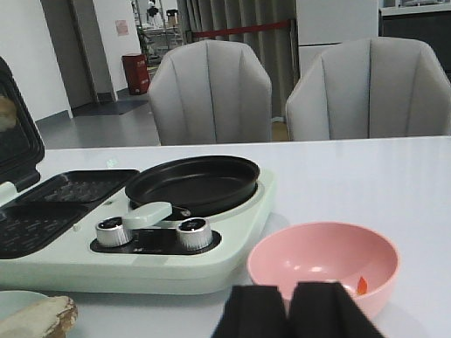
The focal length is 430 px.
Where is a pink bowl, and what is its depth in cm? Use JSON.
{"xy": [321, 251], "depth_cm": 43.3}
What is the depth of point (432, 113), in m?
1.178
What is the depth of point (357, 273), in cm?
41.8
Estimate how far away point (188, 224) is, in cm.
41.6
